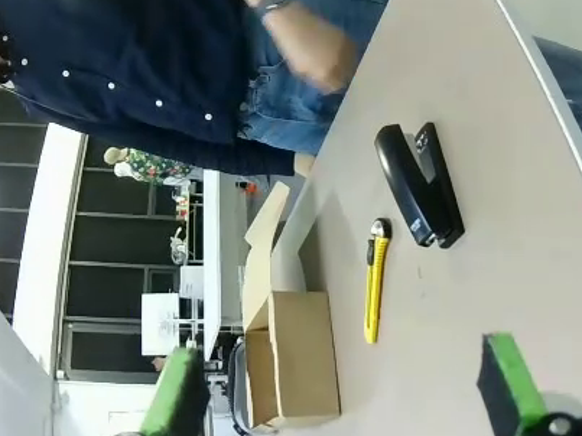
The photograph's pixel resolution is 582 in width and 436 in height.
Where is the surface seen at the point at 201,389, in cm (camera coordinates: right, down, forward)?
(-2.4, 4.6, 13.3)

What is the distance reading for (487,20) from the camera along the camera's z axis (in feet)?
1.274

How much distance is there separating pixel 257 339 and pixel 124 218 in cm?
616.7

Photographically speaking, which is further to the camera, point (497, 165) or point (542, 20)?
point (542, 20)

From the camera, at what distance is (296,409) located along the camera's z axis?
2.186 feet

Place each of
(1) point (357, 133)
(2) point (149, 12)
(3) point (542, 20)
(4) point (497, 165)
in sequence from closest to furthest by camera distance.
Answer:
(4) point (497, 165)
(1) point (357, 133)
(2) point (149, 12)
(3) point (542, 20)

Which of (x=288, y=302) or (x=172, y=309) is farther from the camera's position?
(x=172, y=309)

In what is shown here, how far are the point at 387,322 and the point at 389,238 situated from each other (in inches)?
3.65

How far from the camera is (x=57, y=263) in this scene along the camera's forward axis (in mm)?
6062

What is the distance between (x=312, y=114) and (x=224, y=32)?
0.215 metres

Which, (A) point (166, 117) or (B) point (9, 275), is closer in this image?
(A) point (166, 117)

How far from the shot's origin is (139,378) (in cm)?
596.9

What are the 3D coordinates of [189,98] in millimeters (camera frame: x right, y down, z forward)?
(-175, -204, 867)

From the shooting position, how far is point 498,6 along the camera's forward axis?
373 millimetres

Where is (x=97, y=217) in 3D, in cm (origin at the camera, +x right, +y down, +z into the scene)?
(-259.2, 0.2, 663.0)

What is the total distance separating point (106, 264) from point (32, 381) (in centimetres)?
196.3

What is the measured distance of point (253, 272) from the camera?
92.3cm

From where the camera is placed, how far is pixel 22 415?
4.351 meters

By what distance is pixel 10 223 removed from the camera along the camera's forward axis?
19.989 feet

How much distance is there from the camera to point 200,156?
39.86 inches

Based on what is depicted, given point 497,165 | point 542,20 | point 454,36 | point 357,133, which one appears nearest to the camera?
point 497,165

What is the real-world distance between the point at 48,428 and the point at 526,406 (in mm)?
6432

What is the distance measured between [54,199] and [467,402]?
6824mm
